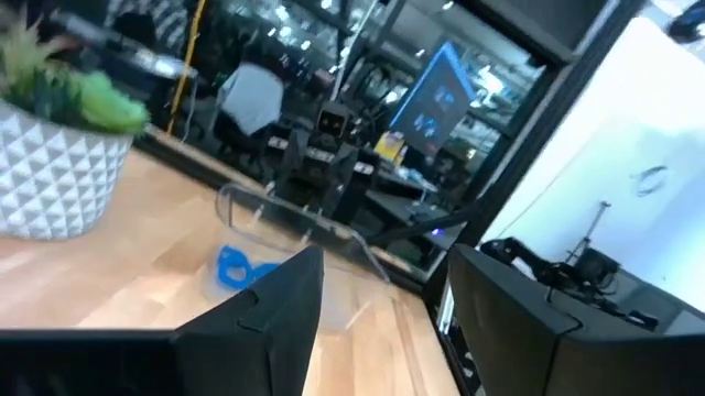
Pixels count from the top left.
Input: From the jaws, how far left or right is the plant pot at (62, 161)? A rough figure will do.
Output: Around 30 centimetres to the left.
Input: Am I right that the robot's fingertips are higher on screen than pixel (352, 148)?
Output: No.
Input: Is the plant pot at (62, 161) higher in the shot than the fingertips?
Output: Yes.
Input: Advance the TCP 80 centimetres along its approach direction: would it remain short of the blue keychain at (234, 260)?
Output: no
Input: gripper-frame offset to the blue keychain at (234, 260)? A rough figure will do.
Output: You'd move 19 centimetres to the left, 20 centimetres down and 36 centimetres forward.
